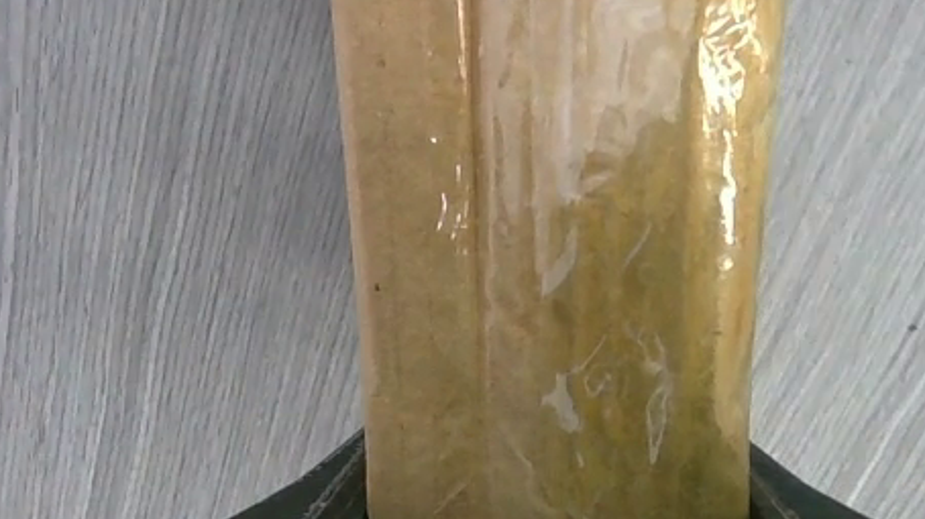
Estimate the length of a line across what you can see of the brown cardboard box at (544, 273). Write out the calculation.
Real size ≈ 4.7 cm
Edges: (359, 273), (754, 273)
Apparent size = 754 - 359 = 395 px
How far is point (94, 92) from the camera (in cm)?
17.7
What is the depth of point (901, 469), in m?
0.229
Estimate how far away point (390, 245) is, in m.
0.093
